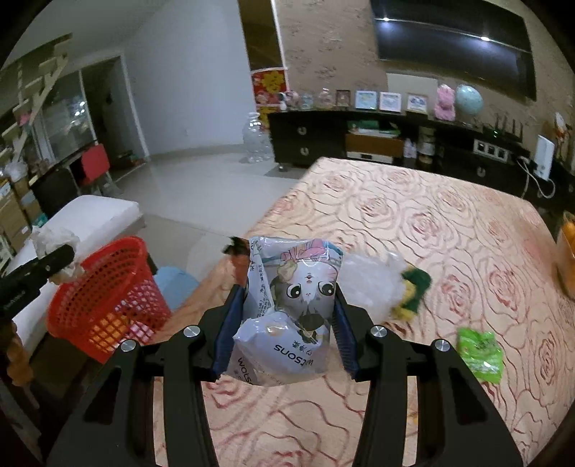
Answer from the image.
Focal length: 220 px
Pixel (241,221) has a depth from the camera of 113 cm.
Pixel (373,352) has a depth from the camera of 7 cm.
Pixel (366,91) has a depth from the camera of 104 cm.
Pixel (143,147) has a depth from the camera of 294 cm.
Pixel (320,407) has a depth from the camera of 15 cm.
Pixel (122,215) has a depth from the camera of 49 cm.
